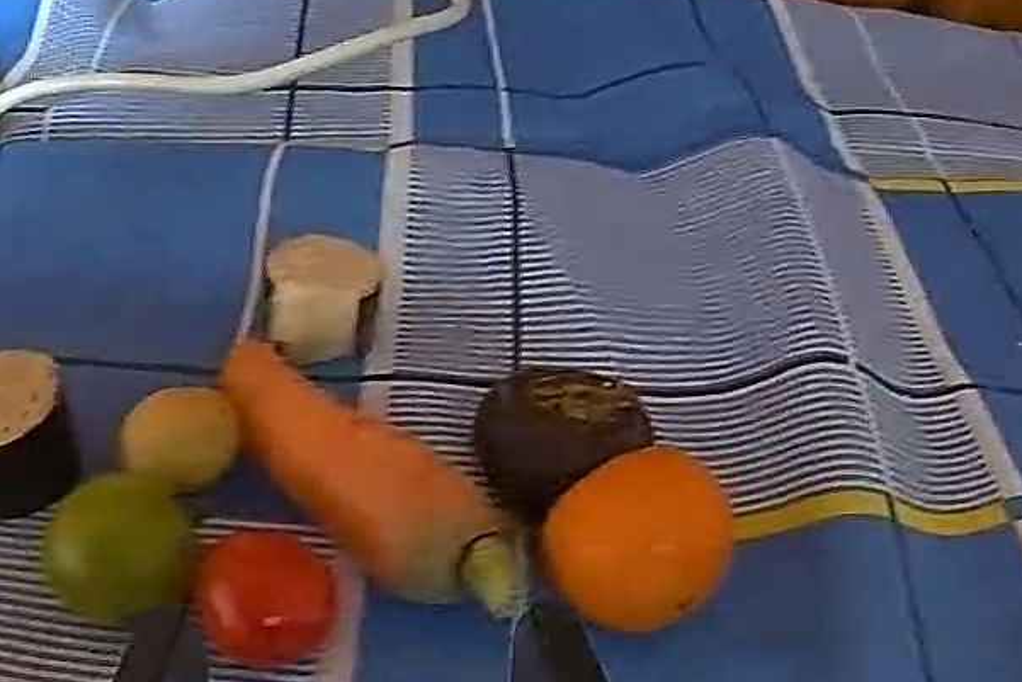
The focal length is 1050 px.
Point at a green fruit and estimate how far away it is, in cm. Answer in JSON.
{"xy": [119, 546], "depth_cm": 21.2}
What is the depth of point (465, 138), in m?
0.369
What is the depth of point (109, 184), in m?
0.338
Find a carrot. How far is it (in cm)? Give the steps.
Location: (412, 524)
Opposite edges: (330, 533), (411, 435)
Apparent size = √((411 − 330)² + (533 − 435)²) = 127 px
Physical size ≈ 2.8 cm
Distance from the camera = focal length × physical size / apparent size = 1050 × 2.8 / 127 = 23.1 cm
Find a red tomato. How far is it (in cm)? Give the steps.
Location: (261, 592)
Opposite edges: (194, 597), (335, 597)
Apparent size = 335 − 194 = 141 px
Physical size ≈ 2.9 cm
Distance from the camera = focal length × physical size / apparent size = 1050 × 2.9 / 141 = 21.6 cm
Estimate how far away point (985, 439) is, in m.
0.247
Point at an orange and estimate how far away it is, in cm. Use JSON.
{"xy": [638, 539], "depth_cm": 20.2}
